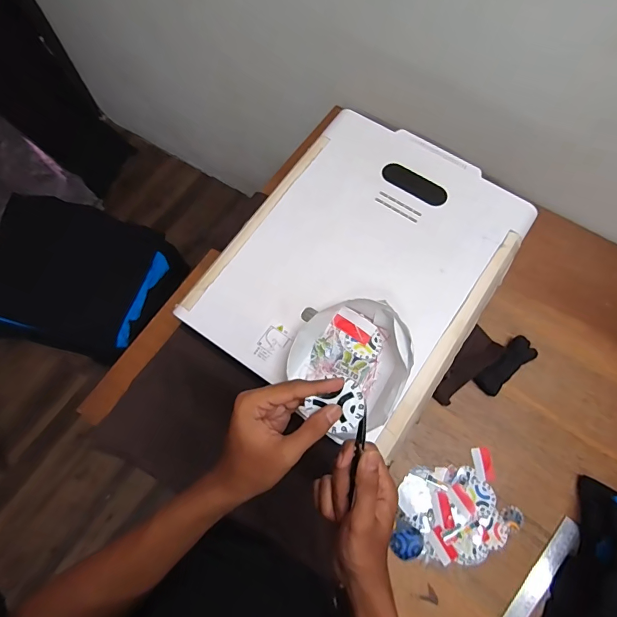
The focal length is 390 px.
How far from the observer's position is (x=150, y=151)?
6.427ft

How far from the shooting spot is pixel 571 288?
2.703 ft

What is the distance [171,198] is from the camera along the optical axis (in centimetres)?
192.0

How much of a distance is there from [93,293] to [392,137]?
41.55 inches

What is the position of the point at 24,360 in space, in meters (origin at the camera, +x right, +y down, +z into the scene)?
(-1.129, 0.206, 1.571)

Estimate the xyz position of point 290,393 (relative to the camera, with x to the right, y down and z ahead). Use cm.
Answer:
(-1.7, 7.9, 36.7)

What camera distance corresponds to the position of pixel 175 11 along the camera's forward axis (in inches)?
64.32

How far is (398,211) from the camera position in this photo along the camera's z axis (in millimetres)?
681

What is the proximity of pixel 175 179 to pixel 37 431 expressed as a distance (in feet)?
4.056

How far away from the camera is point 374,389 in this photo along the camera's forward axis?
0.575 metres

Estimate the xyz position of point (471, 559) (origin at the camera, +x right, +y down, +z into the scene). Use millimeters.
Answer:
(269, 415, 652)

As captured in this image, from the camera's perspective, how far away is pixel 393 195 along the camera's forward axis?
0.693 m

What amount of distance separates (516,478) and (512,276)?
406 mm

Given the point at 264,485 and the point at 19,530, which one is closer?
the point at 264,485

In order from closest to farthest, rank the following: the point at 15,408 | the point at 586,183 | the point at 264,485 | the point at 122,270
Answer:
the point at 264,485, the point at 586,183, the point at 122,270, the point at 15,408

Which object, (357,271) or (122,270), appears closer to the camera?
(357,271)

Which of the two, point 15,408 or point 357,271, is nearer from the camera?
point 357,271

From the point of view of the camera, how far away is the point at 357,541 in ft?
1.149

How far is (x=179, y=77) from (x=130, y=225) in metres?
1.007

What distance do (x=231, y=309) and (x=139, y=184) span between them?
1.594 meters

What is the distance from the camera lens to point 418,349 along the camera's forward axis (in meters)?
0.600

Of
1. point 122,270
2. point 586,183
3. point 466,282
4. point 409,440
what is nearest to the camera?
point 466,282

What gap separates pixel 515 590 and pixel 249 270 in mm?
675
